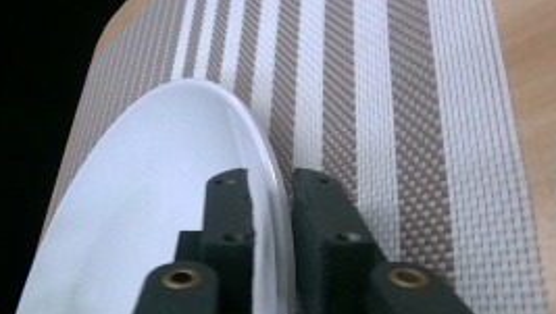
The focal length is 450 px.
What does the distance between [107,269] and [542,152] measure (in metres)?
0.168

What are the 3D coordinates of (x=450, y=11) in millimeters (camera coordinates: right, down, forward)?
(41, -35, 114)

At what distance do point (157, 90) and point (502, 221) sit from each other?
0.136 meters

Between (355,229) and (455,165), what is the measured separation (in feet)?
0.106

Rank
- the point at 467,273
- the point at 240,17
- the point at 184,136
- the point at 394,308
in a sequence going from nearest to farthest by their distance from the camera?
1. the point at 394,308
2. the point at 467,273
3. the point at 184,136
4. the point at 240,17

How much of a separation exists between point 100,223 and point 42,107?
775 millimetres

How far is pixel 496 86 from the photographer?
0.098 meters

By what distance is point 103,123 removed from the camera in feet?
0.944

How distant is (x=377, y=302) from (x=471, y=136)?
0.046 metres

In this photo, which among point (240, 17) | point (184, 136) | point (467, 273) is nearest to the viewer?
point (467, 273)

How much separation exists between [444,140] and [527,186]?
20 millimetres

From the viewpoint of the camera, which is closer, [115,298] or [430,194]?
[430,194]

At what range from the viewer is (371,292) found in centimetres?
7.0

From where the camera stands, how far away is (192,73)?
0.212 m

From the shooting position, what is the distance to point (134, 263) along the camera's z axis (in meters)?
0.176

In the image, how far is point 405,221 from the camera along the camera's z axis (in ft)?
0.329

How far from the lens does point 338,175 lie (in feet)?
0.378

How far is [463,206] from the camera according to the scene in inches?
3.64

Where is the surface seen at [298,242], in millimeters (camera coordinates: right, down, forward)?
(4, 17, 90)

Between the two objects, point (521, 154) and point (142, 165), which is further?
point (142, 165)

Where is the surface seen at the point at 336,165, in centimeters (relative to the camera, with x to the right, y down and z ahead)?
(1.5, 0.2, 12.1)

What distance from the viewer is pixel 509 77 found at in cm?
9.7

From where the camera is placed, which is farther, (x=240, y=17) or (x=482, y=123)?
(x=240, y=17)
